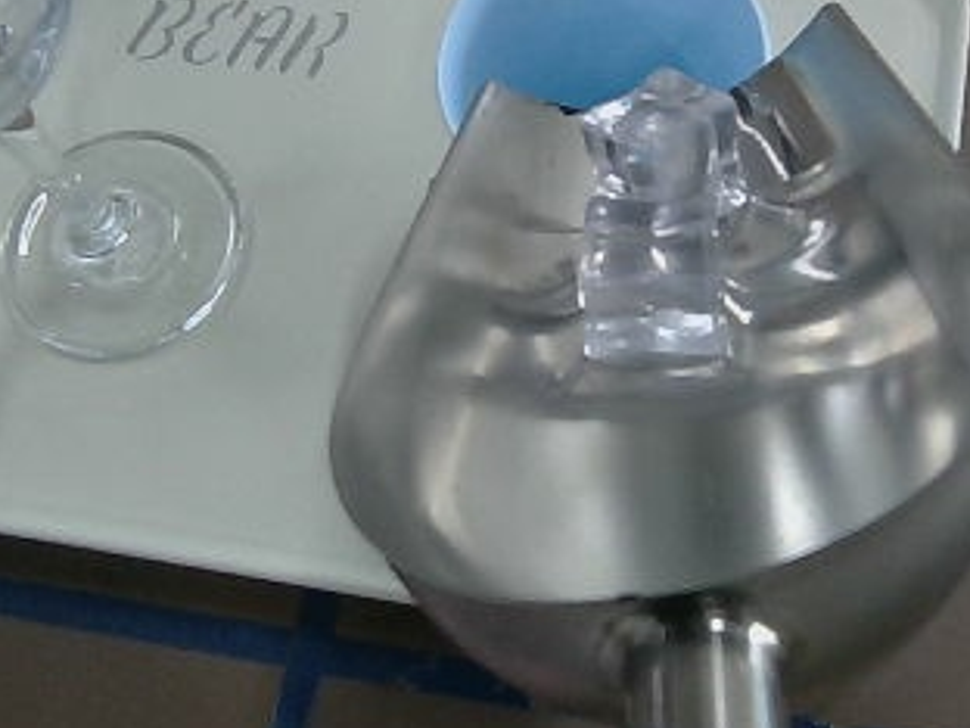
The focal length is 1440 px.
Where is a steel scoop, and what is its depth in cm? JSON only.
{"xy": [663, 546], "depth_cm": 14.5}
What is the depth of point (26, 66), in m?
0.297
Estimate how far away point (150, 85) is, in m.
0.439
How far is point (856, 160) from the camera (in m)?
0.178
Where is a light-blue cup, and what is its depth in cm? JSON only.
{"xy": [589, 7], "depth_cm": 35.9}
